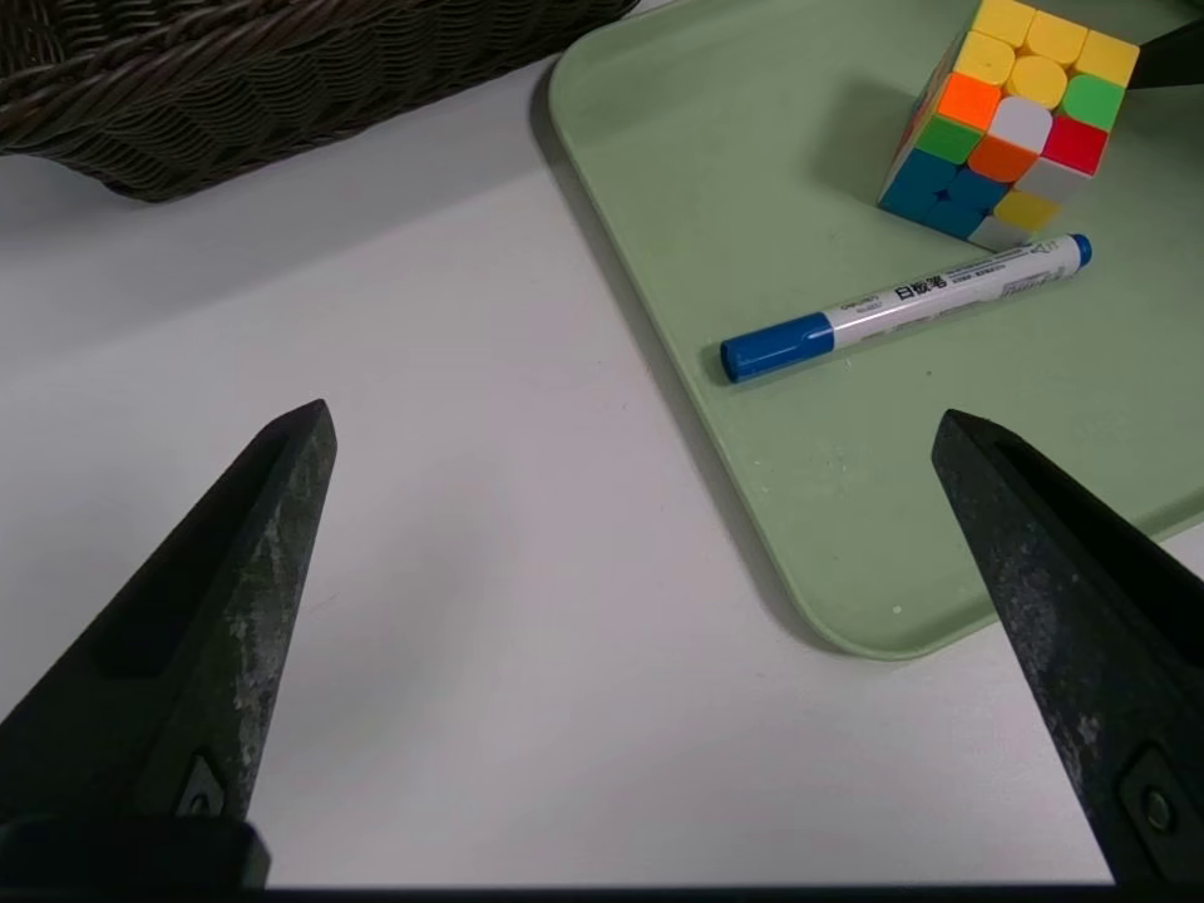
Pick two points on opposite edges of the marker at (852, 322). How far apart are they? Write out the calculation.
Physical size: about 14.5 cm
Opposite edges: (723, 364), (1090, 247)
Apparent size = sqrt((1090 - 723)^2 + (364 - 247)^2) = 385 px
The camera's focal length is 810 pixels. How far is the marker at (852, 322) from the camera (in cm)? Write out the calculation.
Distance from the camera = focal length * physical size / apparent size = 810 * 14.5 / 385 = 30.5 cm
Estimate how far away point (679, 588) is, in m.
0.281
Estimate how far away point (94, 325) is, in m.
0.309
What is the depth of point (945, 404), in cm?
29.7
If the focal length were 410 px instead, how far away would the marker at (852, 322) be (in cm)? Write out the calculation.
Distance from the camera = focal length * physical size / apparent size = 410 * 14.5 / 385 = 15.4 cm
